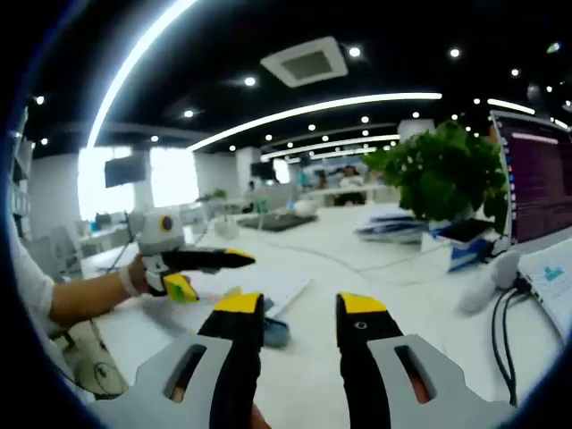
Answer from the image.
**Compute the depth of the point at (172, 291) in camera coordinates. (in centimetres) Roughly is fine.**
16 centimetres

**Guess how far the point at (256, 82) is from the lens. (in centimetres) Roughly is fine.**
275 centimetres

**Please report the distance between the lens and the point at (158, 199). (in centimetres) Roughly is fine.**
390 centimetres

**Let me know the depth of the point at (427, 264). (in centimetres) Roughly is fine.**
28 centimetres

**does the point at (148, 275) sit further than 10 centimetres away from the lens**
yes

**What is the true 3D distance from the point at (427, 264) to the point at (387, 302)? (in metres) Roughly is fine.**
0.14 metres

